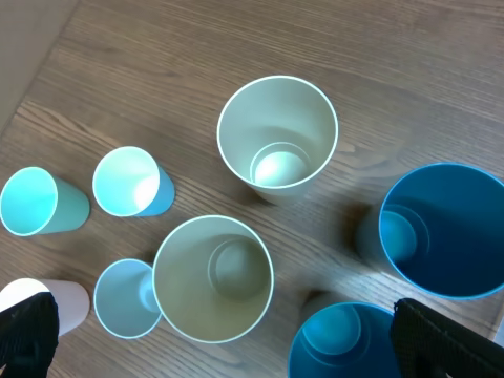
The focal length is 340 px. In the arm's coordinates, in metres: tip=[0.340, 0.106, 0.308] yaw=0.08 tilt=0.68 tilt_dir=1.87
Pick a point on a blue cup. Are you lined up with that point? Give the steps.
Blue cup: pixel (43, 205)
Spot straight below the gripper: (272, 274)
Error right in the image ≈ -0.294 m
Error up in the image ≈ 0.083 m
Image right, in the arm's axes = (cos(yaw), sin(yaw)) = (cos(0.08), sin(0.08)) = (0.997, 0.080)
Image up, in the arm's axes = (-sin(yaw), cos(yaw)) = (-0.080, 0.997)
Move = error right · image right + error up · image up = -0.294 · (0.997, 0.080) + 0.083 · (-0.080, 0.997) = (-0.300, 0.059) m
Goal = tip + move = (0.340, 0.106) + (-0.300, 0.059) = (0.040, 0.165) m
Length of the move = √((-0.300)² + 0.059²) = 0.306 m
Lined up (within 0.02 m)? 0.306 ≥ 0.02, so no
